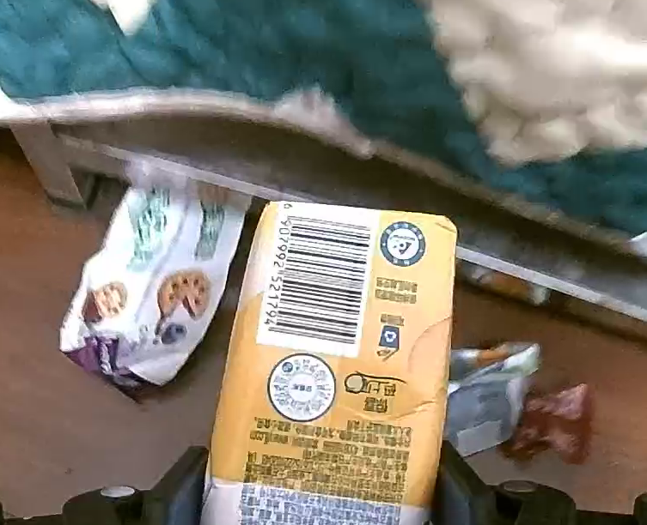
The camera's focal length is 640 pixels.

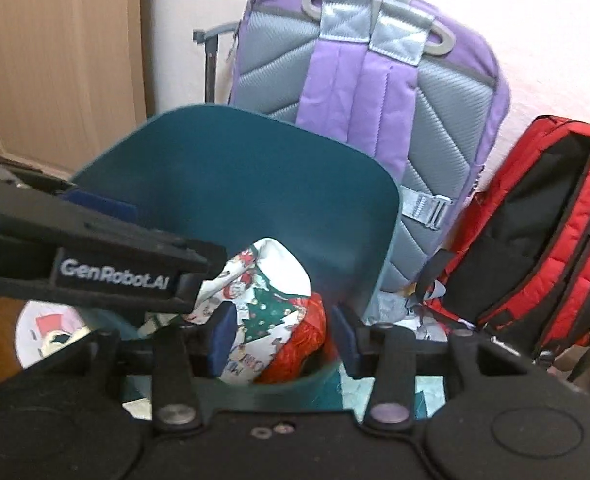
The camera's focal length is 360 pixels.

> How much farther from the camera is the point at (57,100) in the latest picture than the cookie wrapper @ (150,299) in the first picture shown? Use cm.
30.1cm
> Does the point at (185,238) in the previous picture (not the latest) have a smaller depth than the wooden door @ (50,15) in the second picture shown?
yes
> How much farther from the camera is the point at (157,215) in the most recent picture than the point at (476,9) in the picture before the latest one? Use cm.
20.6cm
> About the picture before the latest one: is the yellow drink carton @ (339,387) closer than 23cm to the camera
yes
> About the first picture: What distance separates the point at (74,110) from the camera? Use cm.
21.3cm
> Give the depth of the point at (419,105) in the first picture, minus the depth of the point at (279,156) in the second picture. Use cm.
-15.4cm
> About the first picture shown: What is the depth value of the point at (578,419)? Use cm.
41.7cm
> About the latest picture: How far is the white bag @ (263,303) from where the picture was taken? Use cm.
38.0cm
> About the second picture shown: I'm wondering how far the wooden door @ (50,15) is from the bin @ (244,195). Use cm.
64.2cm
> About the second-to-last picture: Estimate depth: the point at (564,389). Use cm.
43.0cm
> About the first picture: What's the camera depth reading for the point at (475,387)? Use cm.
38.2cm
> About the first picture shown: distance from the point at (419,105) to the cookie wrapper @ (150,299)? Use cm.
24.9cm
